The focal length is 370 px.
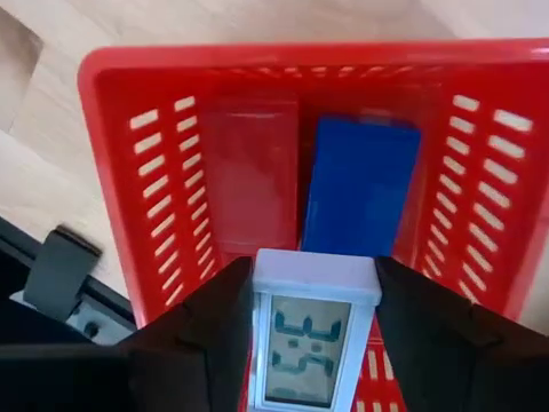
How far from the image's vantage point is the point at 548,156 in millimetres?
84

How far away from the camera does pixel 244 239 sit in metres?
0.151

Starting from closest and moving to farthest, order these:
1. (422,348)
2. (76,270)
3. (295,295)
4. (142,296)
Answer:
(422,348) < (295,295) < (142,296) < (76,270)

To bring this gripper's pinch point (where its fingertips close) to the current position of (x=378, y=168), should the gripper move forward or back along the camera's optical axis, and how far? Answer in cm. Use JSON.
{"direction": "forward", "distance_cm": 2.3}

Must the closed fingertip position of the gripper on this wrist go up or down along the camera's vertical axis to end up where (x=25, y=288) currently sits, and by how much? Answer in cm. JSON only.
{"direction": "down", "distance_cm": 2.5}

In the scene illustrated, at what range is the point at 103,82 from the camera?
90 mm

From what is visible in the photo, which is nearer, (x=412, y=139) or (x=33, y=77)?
(x=412, y=139)

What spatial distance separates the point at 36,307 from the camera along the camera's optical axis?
0.202 metres

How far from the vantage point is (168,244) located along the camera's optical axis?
128mm

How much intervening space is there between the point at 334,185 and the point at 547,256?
0.328 feet

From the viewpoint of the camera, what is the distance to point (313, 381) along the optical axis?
110mm

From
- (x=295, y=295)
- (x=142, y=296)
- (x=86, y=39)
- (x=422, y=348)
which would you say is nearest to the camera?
(x=422, y=348)

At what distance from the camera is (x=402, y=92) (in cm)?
13.3

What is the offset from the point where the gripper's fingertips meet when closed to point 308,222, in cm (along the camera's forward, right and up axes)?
(3.6, 0.2, 1.2)

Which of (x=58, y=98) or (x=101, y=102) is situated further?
(x=58, y=98)

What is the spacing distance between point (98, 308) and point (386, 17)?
0.635 ft

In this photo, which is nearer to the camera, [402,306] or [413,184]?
[402,306]

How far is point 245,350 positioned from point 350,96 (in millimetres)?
95

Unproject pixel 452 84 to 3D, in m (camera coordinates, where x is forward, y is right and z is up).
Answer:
(0.124, 0.060, 0.041)

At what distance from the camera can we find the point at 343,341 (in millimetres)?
103

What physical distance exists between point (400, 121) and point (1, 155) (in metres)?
0.174

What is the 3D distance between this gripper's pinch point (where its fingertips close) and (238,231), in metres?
0.049

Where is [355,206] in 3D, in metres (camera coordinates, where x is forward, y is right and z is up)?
(0.139, 0.030, 0.000)

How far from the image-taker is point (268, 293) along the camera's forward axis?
3.83 inches

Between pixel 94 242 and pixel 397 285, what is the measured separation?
0.153 metres

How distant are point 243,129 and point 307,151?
1.16 inches

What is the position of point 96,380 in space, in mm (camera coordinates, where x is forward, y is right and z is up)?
(35, -17, -17)
